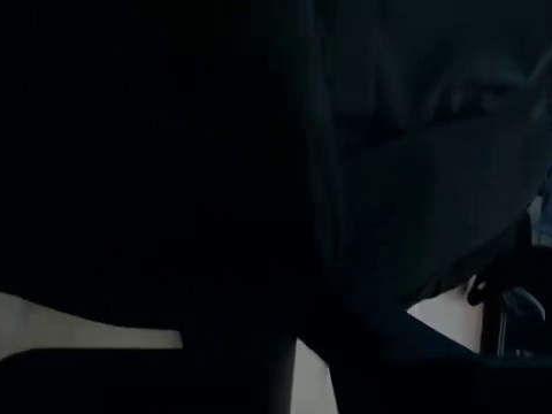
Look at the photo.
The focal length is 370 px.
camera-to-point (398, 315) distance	0.070 metres
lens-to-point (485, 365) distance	0.035 metres
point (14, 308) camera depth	0.119 metres
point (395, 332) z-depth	0.063 metres
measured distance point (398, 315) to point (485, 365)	0.036 metres
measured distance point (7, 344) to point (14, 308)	0.013 metres
